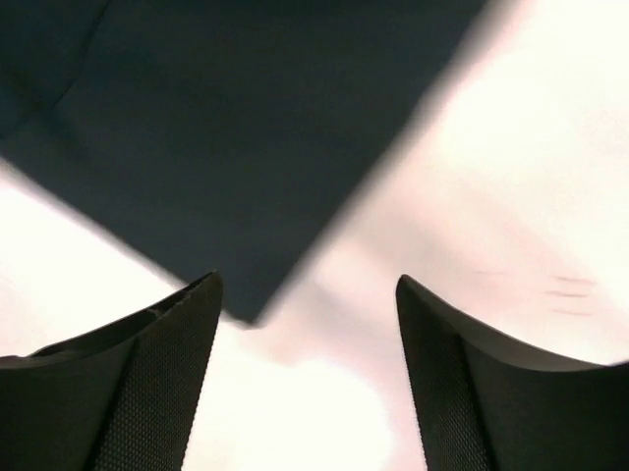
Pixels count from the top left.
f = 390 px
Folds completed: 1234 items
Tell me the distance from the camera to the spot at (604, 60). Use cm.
Maybe 23.5cm.
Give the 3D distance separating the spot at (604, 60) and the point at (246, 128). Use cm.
Approximately 22.2cm.
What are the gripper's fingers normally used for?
They are used for grasping and holding objects.
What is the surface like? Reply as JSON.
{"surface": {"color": "white with a pinkish tint", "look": "pale and blurry"}}
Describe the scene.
A dark, cloth-like item lies across a pale surface, filling much of the upper left. Two black gripper fingers reach in from the bottom corners. The view is rather blurry, with a few faint reddish marks on the right.
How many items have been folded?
1234 items
